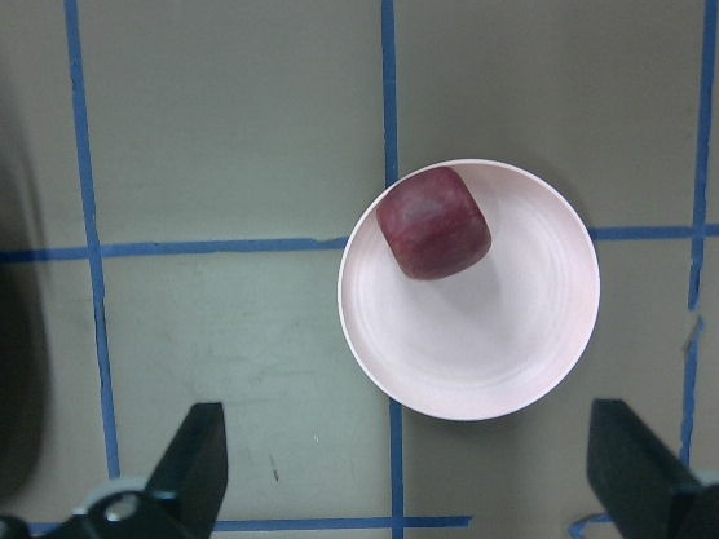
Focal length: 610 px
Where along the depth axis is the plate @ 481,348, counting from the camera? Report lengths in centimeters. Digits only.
48.1
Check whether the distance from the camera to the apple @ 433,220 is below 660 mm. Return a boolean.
True
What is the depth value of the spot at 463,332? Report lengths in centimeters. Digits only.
47.9
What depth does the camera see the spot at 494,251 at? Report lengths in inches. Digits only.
18.5
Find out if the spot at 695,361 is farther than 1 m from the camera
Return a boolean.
False
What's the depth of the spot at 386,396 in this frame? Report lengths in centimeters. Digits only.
49.8
